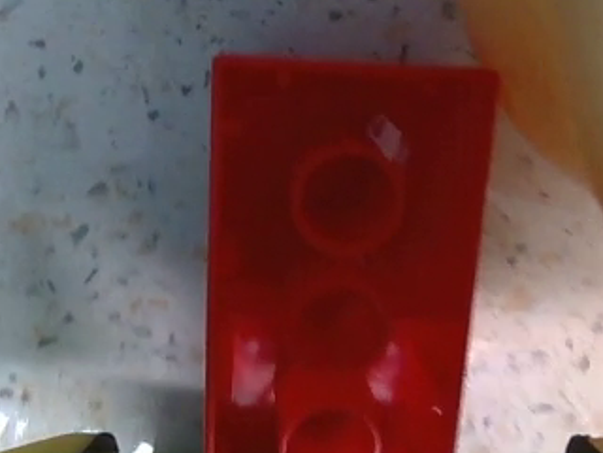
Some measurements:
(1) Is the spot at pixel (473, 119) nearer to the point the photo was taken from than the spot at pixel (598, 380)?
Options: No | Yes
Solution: Yes
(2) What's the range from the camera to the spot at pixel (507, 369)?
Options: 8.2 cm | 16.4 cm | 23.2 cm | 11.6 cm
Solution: 11.6 cm
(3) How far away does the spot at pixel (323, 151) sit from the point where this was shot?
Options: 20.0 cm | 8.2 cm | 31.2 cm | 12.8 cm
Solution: 8.2 cm
